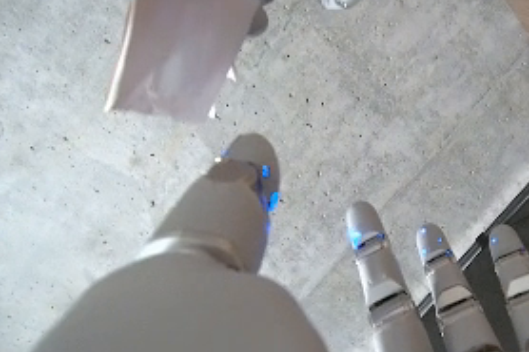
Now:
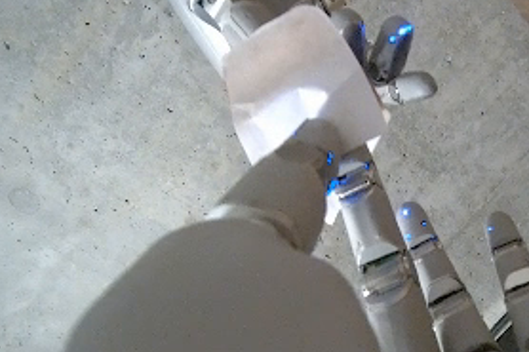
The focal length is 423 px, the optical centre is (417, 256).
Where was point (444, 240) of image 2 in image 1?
[399, 187]
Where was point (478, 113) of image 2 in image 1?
[431, 56]
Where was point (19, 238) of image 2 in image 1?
out of view
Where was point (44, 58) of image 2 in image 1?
out of view
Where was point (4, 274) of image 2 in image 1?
out of view
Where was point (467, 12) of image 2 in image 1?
out of view
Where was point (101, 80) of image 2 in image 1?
[28, 4]
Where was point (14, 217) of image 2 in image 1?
out of view
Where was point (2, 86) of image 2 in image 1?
out of view
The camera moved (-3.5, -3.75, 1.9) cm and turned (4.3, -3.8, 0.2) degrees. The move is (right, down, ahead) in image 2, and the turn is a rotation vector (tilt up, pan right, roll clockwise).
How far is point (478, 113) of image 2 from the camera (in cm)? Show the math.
Same point in image 1: (431, 56)
Lens distortion: small, but non-square pixels can throw off triangulation
Depth ≈ 79.0 cm
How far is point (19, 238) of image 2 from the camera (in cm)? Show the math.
Same point in image 1: out of view, so can't triangulate
Depth ≈ 78.7 cm
